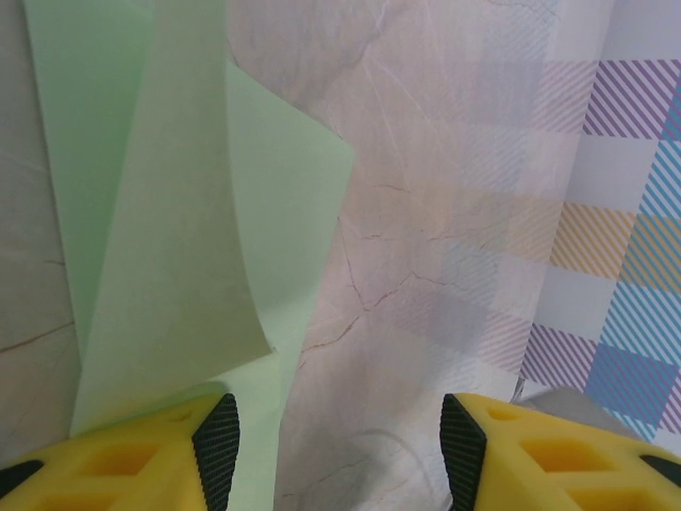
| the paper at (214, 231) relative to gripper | left by 2.5cm, up by 4.0cm and forward by 0.9cm |
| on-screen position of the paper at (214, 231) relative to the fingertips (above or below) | above |
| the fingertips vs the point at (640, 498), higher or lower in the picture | higher |
